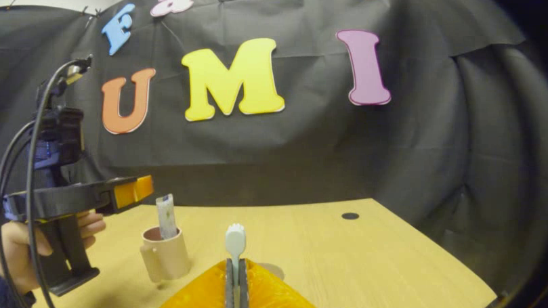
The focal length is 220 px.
So how much further back is the surface at (169, 183) than the surface at (298, 261), then (inches)? Reply in plain English.
From the camera, the surface at (169, 183) is more distant than the surface at (298, 261) by 14.6 in.

What's the distance from my viewpoint to the surface at (263, 196) (inches)? Reply in plain English.
The distance from the camera to the surface at (263, 196) is 28.7 in.

What's the distance between the surface at (271, 235) and the surface at (169, 147) (inches)? Reply in plain English.
Measured in 3D, the distance from the surface at (271, 235) to the surface at (169, 147) is 20.7 in.

Estimate the distance between the camera and the surface at (342, 73). I need it in inches. Reply in plain English.
In camera coordinates, the surface at (342, 73) has a depth of 25.8 in.

Guess how far the surface at (271, 235) is from the lens. I need it in inches. Reply in plain English.
The distance between the lens and the surface at (271, 235) is 19.5 in.

